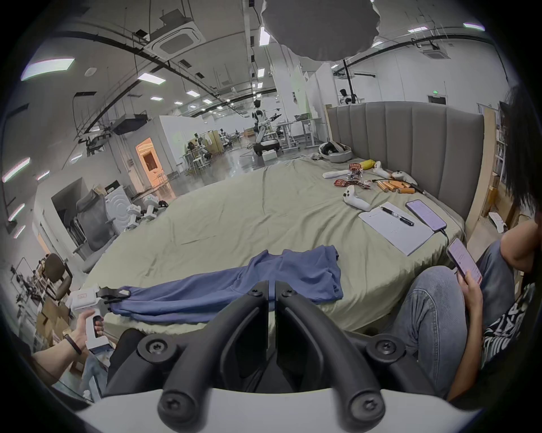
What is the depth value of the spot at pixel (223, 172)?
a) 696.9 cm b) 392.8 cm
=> b) 392.8 cm
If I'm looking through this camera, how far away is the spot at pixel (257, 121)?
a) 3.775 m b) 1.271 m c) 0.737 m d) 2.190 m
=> a) 3.775 m
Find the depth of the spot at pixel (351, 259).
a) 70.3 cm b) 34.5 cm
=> b) 34.5 cm
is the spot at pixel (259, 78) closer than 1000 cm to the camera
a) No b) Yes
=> b) Yes
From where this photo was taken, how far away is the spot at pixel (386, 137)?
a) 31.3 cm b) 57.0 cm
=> b) 57.0 cm
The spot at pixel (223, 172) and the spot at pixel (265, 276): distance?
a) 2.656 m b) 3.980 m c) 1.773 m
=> b) 3.980 m
